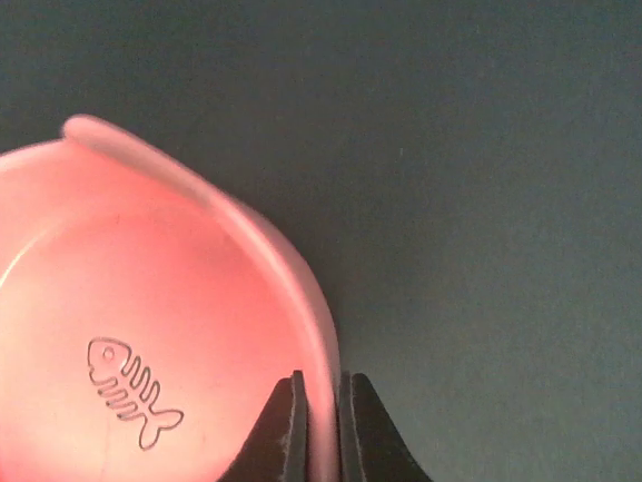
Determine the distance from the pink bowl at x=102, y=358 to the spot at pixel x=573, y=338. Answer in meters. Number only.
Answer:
0.142
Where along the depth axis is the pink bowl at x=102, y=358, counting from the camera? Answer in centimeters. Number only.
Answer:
12.6
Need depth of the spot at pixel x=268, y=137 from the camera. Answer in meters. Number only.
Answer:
0.142
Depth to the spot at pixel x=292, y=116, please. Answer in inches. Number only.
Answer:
5.6
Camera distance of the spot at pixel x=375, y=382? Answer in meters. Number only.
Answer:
0.137
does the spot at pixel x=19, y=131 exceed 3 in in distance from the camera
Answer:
Yes.
